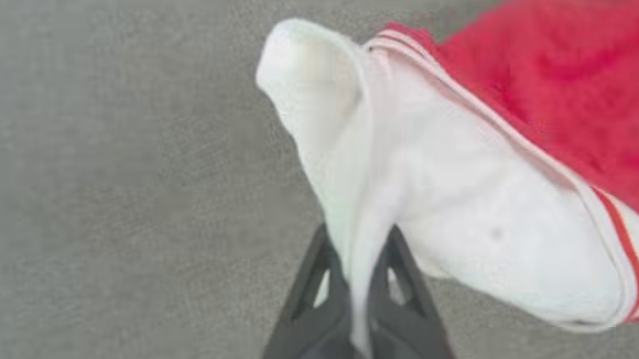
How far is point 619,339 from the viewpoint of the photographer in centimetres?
24.7

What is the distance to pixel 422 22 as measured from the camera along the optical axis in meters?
0.274

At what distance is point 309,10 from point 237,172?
93mm

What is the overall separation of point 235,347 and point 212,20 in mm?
166

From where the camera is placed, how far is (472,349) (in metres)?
0.251

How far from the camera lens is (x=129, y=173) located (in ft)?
0.912

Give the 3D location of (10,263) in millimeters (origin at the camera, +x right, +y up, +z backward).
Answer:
(-151, -41, -277)

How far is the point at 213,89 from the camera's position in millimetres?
280

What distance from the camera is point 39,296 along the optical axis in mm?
273

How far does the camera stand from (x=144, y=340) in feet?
0.865

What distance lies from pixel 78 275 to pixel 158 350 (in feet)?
0.176

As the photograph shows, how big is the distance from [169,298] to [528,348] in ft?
0.560

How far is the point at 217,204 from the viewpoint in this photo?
270mm

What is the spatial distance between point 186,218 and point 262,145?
51 mm

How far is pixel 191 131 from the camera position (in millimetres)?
278

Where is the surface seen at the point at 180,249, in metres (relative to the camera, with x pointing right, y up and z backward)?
(-0.067, -0.033, -0.269)

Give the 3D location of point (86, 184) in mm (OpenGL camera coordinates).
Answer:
(-116, -2, -280)
